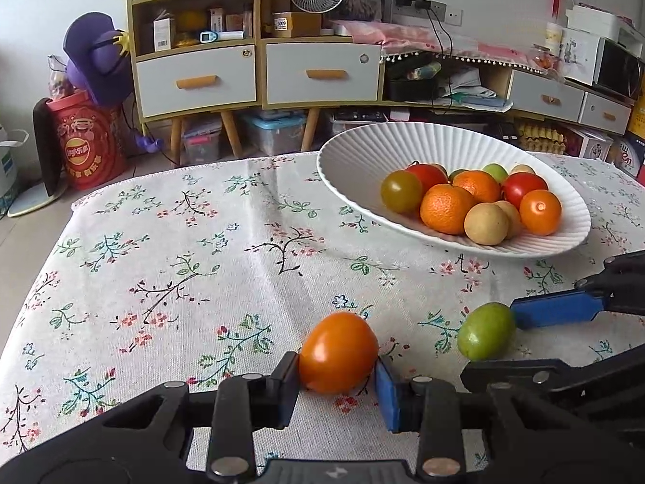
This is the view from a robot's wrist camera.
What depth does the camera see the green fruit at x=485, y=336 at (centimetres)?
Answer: 16.0
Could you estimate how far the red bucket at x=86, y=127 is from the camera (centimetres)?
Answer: 86.1
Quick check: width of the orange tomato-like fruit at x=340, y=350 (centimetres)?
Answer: 2.9
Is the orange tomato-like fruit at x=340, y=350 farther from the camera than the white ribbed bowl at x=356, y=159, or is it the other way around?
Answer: white ribbed bowl
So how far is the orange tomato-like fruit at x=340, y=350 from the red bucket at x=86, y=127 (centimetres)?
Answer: 119.3
